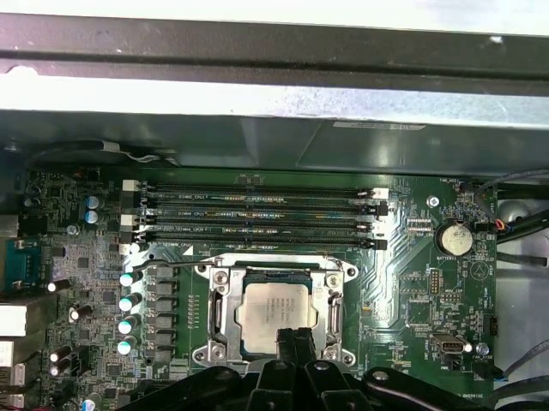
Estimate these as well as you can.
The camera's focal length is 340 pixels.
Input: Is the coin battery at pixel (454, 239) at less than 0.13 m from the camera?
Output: no
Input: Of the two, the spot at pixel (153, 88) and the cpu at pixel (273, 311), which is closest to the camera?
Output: The spot at pixel (153, 88) is in front.
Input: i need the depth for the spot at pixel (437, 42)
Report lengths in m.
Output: Depth: 0.068 m.
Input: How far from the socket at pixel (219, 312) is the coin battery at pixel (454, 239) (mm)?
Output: About 156 mm, straight-line.
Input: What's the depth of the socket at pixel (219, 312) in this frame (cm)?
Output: Around 21.1 cm.
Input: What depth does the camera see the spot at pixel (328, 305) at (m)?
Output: 0.213 m from the camera.
